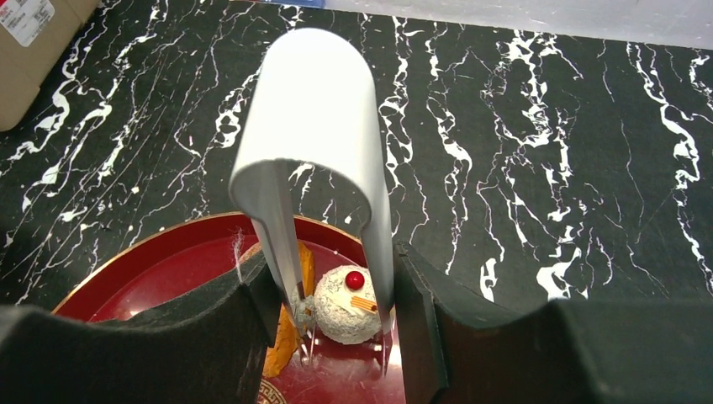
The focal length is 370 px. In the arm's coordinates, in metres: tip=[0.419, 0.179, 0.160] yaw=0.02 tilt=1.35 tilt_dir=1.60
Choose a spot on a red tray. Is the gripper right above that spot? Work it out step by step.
Red tray: pixel (184, 256)
Spot straight below the gripper: (337, 248)
Gap right in the image ≈ -0.129 m
Gap up in the image ≈ 0.046 m, ignoring height (the point only appears below the landing spot because of the viewpoint)
Image right, in the arm's axes = (cos(yaw), sin(yaw)) = (cos(0.02), sin(0.02)) = (1.000, 0.020)
Image up, in the arm's axes = (-sin(yaw), cos(yaw)) = (-0.020, 1.000)
Move = gap right * image right + gap up * image up = -0.129 * (1.000, 0.020) + 0.046 * (-0.020, 1.000) = (-0.130, 0.043) m
New position = tip + move = (0.419, 0.179) + (-0.130, 0.043) = (0.289, 0.222) m
Distance to move = sqrt((-0.130)^2 + 0.043^2) = 0.137 m
Lined up (within 0.02 m)? 0.137 >= 0.02, so no
